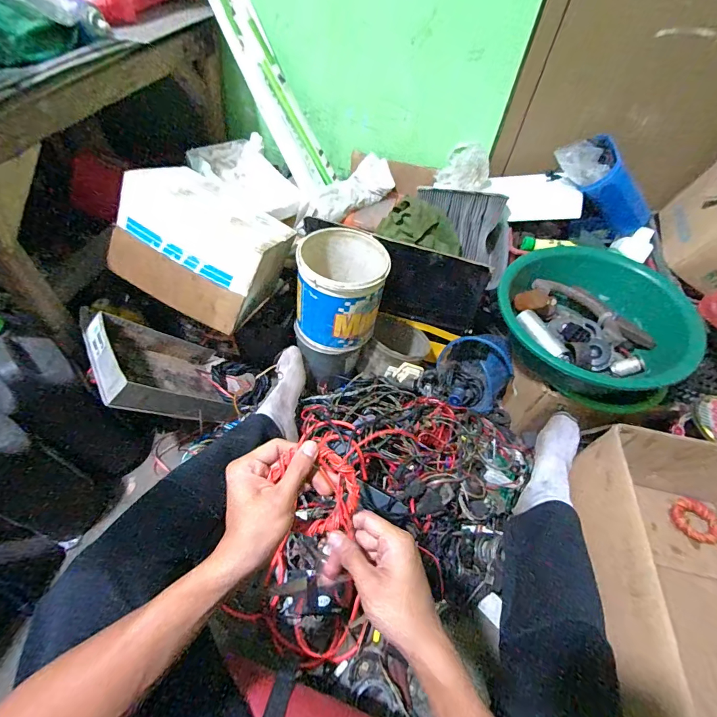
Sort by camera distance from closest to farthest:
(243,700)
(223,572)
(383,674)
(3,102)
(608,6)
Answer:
(223,572) → (243,700) → (3,102) → (383,674) → (608,6)

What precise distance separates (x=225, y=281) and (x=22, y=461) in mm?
439

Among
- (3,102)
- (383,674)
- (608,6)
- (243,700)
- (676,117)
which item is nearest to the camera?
(243,700)

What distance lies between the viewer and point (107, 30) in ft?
2.074

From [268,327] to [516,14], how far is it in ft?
2.750

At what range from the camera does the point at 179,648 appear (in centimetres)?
32.1

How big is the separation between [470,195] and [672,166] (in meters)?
0.504

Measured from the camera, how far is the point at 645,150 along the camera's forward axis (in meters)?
0.900

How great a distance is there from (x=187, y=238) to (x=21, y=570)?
0.609 m

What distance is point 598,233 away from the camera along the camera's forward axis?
928 millimetres

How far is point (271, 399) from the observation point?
31.22 inches

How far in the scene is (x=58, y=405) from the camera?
651mm

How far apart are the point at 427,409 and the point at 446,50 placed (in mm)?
779

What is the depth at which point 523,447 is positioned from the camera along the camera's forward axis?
2.938ft

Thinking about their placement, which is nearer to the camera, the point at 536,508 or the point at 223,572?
the point at 223,572

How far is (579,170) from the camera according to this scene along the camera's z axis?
2.629 ft

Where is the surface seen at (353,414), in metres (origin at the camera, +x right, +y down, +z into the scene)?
(-0.011, 0.119, 0.815)

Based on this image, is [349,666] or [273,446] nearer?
[273,446]

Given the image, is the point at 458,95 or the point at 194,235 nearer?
the point at 194,235

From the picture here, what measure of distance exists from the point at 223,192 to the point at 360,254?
1.062 ft

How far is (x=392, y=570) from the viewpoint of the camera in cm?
34.0

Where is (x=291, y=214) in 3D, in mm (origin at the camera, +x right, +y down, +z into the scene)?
(-167, -361, 954)

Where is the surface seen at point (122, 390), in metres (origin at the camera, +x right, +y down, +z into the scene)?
(-0.396, 0.054, 0.641)
